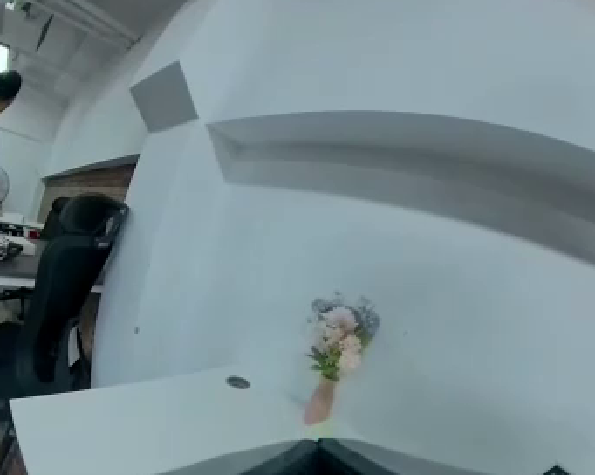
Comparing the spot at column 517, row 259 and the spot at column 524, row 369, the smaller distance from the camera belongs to the spot at column 524, row 369.
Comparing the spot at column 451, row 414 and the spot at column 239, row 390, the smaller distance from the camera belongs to the spot at column 451, row 414.
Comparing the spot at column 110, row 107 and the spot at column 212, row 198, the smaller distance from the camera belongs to the spot at column 212, row 198.
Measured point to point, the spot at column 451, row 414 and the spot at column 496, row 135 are 0.600 metres apart.
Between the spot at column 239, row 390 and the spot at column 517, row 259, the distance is 0.746 metres.
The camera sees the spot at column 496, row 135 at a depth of 0.454 metres.
